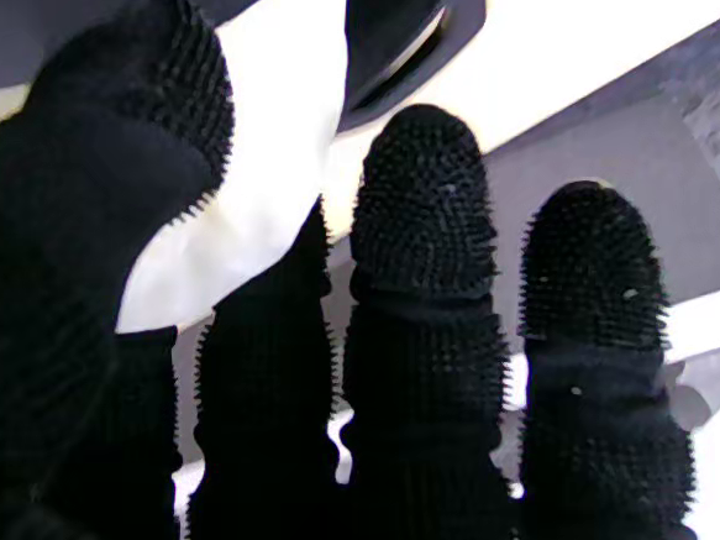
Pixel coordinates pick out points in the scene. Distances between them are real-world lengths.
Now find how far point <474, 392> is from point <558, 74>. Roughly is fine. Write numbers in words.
thirty centimetres
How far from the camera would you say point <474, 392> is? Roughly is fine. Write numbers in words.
twelve centimetres
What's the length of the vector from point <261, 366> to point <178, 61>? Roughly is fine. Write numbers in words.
six centimetres
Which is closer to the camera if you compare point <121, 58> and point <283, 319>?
point <121, 58>
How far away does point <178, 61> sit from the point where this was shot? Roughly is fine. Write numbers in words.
seven centimetres
